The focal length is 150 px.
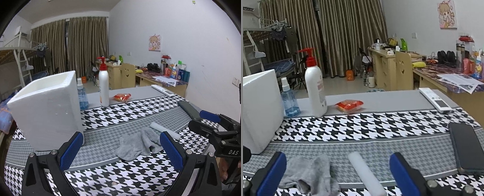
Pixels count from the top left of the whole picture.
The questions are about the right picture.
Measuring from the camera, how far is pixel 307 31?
3.282 meters

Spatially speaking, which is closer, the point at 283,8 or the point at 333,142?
the point at 333,142

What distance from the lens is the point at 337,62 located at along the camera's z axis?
365.6 cm

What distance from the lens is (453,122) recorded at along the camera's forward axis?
12.72 inches

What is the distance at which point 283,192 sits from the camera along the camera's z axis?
17.1 cm

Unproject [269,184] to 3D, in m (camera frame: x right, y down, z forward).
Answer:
(-0.055, 0.052, 0.063)

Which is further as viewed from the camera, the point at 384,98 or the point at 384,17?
the point at 384,17

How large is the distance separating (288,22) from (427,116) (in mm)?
3987

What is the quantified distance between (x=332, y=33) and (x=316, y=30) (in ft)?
1.365

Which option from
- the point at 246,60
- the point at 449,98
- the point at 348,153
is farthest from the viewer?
the point at 246,60

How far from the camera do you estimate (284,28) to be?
247.1 cm

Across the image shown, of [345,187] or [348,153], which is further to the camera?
[348,153]

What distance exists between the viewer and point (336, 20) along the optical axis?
3264 mm

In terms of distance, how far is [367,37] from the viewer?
138.37 inches

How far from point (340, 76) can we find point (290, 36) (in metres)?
1.656

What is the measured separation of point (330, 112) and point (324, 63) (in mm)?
3617

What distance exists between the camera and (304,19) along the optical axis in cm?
315.0

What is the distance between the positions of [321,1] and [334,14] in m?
0.542

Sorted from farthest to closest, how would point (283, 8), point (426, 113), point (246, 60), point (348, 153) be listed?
point (283, 8) > point (246, 60) > point (426, 113) > point (348, 153)

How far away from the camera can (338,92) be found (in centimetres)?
272.6

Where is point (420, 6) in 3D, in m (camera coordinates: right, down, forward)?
(0.806, -1.217, 1.571)

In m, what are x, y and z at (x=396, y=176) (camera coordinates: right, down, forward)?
(0.027, 0.057, 0.095)

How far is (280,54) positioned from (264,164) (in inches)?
156.31
